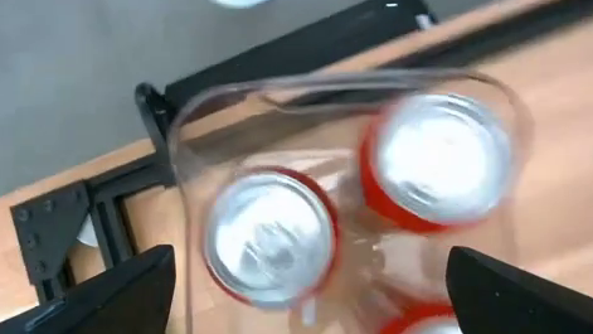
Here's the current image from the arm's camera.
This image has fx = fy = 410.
Where along the depth axis is point (292, 310), counting from the camera? [millimetres]

292

What's the camera's distance to point (24, 101)? [millimetres]

1250

Estimate the camera's range to point (256, 313). [millimetres]

293

